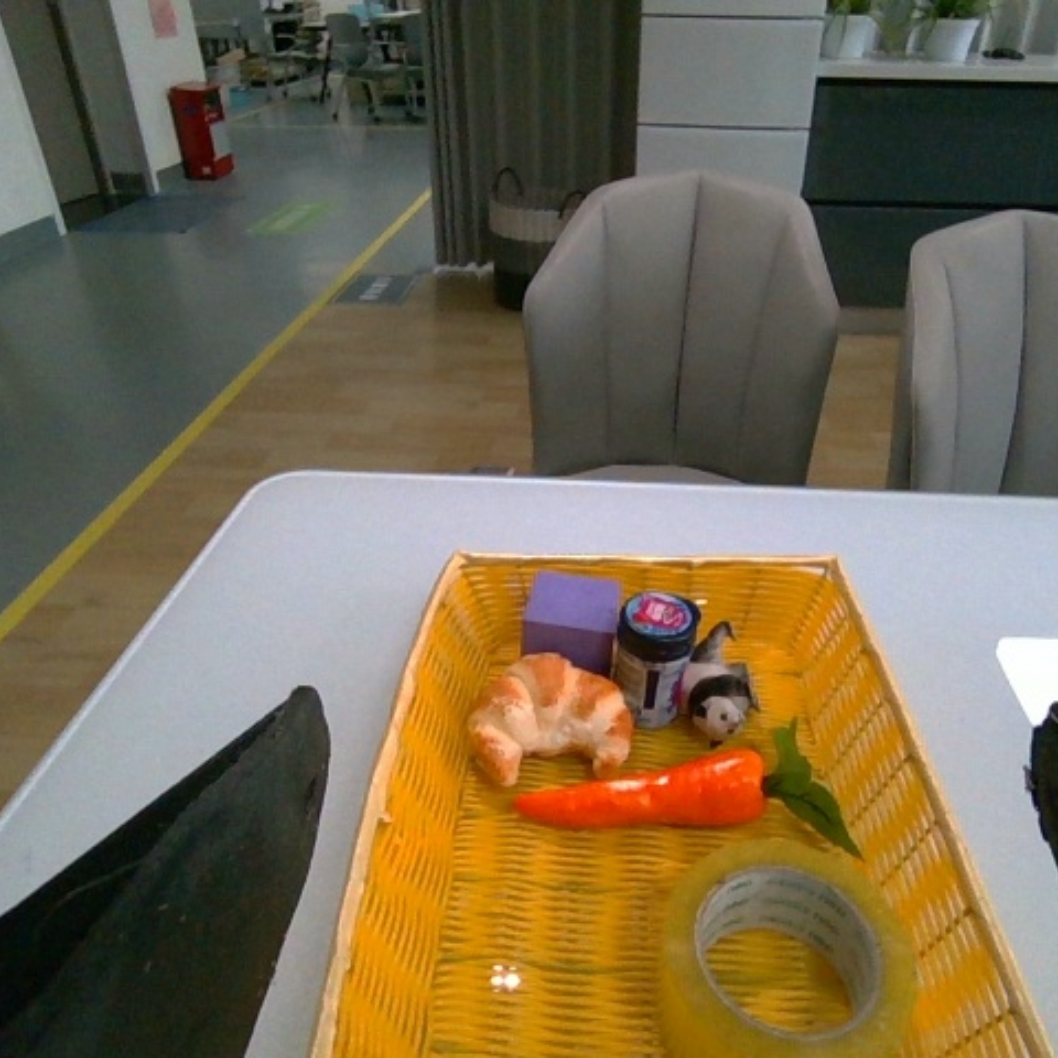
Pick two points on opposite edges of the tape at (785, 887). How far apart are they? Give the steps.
Real span ≈ 10.9 cm
Edges: (664, 948), (911, 948)
Apparent span = 911 - 664 = 247 px
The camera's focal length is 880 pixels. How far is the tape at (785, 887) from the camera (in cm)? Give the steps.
Distance = focal length · real span / apparent span = 880 · 10.9 / 247 = 38.8 cm
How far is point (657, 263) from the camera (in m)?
1.166
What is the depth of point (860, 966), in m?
0.399
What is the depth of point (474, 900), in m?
0.450
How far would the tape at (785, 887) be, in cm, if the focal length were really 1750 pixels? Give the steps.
Distance = focal length · real span / apparent span = 1750 · 10.9 / 247 = 77.2 cm
